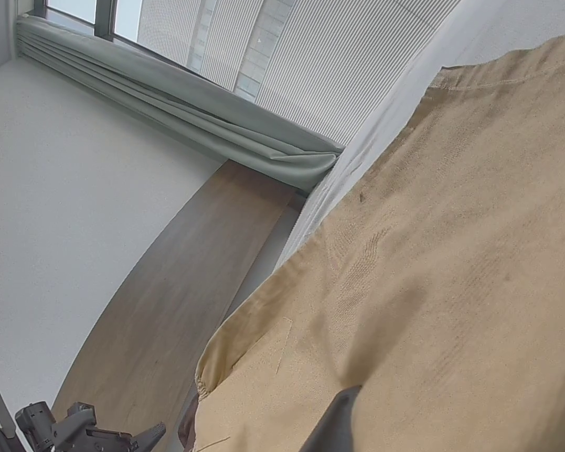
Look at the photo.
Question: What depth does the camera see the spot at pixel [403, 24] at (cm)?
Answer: 80.8

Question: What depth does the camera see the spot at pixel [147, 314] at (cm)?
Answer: 91.7

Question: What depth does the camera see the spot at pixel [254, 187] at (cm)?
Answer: 136.5

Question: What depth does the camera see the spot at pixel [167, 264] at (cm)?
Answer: 104.3

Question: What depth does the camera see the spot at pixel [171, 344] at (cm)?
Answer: 87.9

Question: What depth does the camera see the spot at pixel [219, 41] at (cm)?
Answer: 117.9

